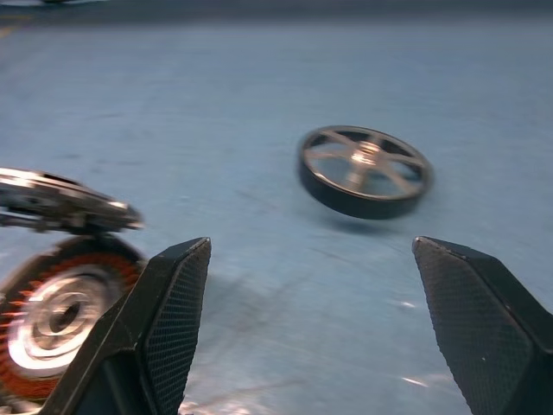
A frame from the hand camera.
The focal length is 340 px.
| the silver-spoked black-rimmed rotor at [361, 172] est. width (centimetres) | 9.0 |
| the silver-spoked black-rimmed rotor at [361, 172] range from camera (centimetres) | 24.7 |
